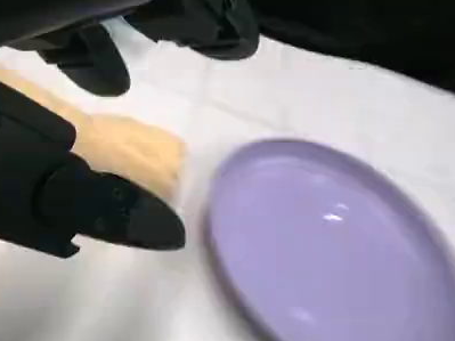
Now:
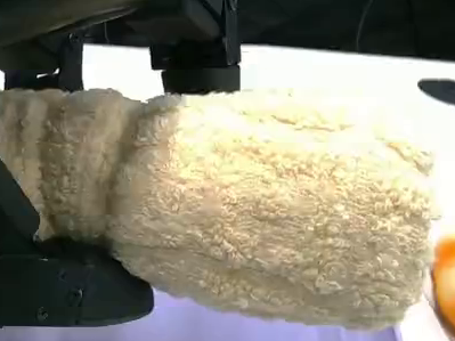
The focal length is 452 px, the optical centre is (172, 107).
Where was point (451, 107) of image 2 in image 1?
out of view
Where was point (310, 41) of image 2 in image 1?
[407, 64]
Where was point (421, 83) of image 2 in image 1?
out of view
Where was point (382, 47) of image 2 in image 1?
out of view
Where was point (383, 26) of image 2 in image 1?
out of view
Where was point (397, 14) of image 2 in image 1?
out of view
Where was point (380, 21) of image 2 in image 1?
out of view
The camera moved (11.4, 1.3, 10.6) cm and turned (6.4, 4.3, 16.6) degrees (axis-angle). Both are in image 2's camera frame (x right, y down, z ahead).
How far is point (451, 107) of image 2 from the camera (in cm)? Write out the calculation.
Match in image 1: out of view, so can't triangulate
Depth ≈ 43.8 cm
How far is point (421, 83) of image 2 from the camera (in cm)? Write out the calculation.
Match in image 1: out of view, so can't triangulate
Depth ≈ 47.8 cm
